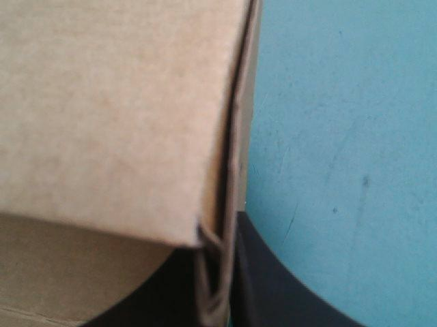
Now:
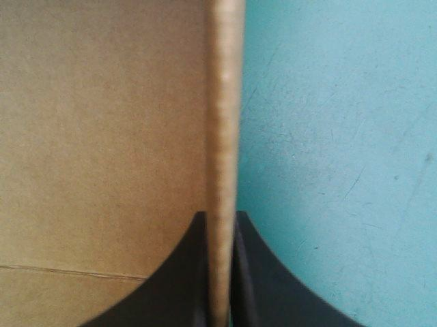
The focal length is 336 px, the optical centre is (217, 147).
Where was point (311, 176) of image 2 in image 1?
hidden
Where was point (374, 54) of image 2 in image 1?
[286, 71]
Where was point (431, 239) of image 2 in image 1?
[386, 278]
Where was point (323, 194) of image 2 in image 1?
hidden
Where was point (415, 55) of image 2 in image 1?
[330, 66]
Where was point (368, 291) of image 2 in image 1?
out of view
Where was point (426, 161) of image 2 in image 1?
[364, 186]
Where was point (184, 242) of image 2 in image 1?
on the gripper
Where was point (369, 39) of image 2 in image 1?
[277, 56]
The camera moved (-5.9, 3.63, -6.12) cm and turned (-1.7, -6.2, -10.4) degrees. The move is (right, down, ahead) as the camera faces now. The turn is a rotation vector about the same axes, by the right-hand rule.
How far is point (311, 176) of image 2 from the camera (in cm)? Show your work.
Match in image 1: hidden, so can't triangulate
Depth by eye ≈ 36.1 cm
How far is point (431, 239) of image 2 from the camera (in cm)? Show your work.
Match in image 1: (386, 278)
Lens distortion: small
With the camera's turn undone = (386, 278) rotated by (1.7, 6.2, 10.4) degrees = (404, 307)
Shift in y = 307 - 239 = 68 px
Pixels from centre = 307 - 147 = 160 px
Depth = (focal length · move down - pixels from centre · move ahead) / shift = (336 · 3.63 - 160 · (-6.12)) / 68 = (1219.68 - (-979.2)) / 68 = 2198.88 / 68 = 32.3 cm
